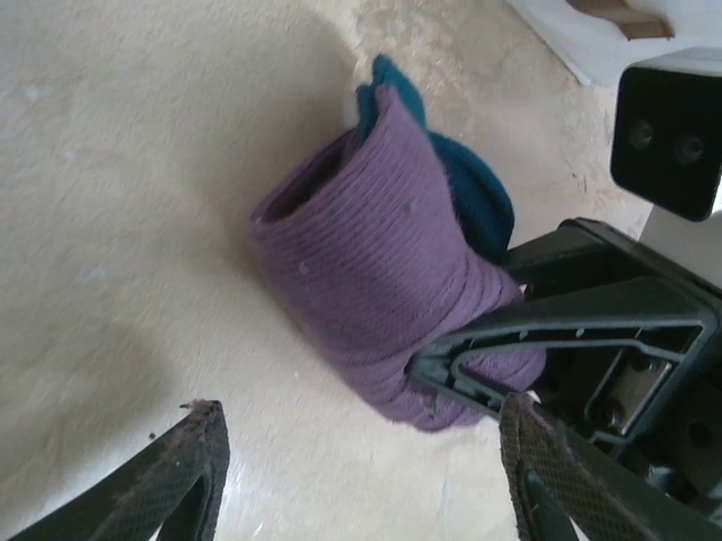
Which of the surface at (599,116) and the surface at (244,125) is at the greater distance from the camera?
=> The surface at (599,116).
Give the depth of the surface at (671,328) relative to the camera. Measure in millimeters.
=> Approx. 124 mm.
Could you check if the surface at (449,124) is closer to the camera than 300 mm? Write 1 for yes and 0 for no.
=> 1
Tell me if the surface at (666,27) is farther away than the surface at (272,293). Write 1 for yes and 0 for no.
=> 1
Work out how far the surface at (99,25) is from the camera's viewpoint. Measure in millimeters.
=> Approx. 89 mm.
